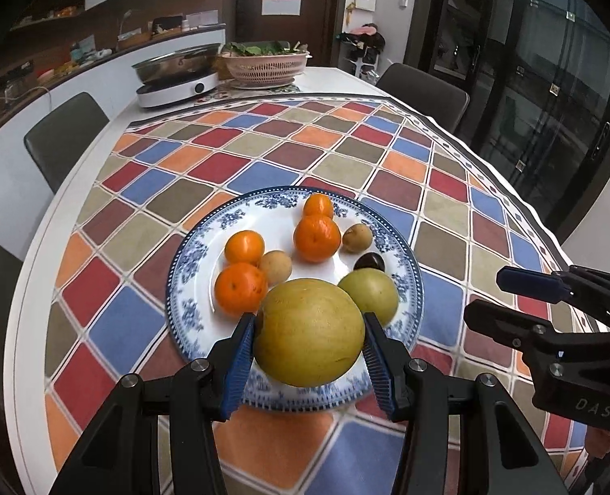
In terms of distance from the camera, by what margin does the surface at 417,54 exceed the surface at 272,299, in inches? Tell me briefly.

It's 45.5 inches farther away.

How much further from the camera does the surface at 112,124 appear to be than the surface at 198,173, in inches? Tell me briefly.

It's 7.0 inches farther away.

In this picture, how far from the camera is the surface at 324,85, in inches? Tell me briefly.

The camera is 25.6 inches from the surface at 324,85.

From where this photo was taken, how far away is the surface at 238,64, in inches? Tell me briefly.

19.4 inches or so.

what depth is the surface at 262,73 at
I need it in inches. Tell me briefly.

Its depth is about 20.4 inches.

